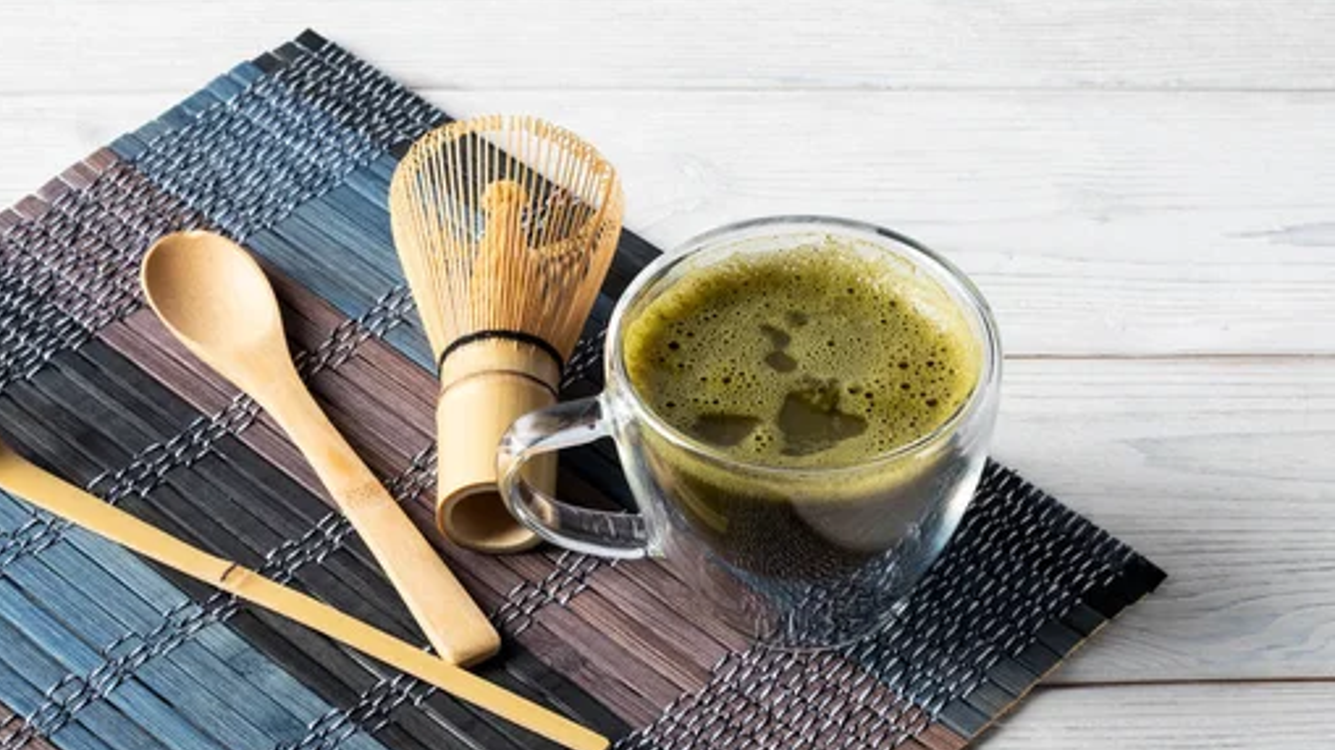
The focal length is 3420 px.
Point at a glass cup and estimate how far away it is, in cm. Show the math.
Location: (772, 507)
Opposite edges: (504, 496), (987, 444)
Size in the image = sqrt((987 - 504)**2 + (496 - 444)**2) = 486 px
Real size ~ 10.0 cm
Distance from the camera = focal length * real size / size in the image = 3420 * 10.0 / 486 = 70.4 cm
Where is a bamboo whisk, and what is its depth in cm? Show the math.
Location: (502, 289)
Opposite edges: (476, 546), (512, 116)
Size in the image = sqrt((512 - 476)**2 + (546 - 116)**2) = 432 px
Real size ~ 9.8 cm
Distance from the camera = focal length * real size / size in the image = 3420 * 9.8 / 432 = 77.6 cm
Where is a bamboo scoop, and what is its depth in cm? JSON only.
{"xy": [242, 578], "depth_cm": 73.9}
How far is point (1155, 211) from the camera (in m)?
0.85
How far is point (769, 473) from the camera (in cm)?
67.9
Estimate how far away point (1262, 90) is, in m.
0.89
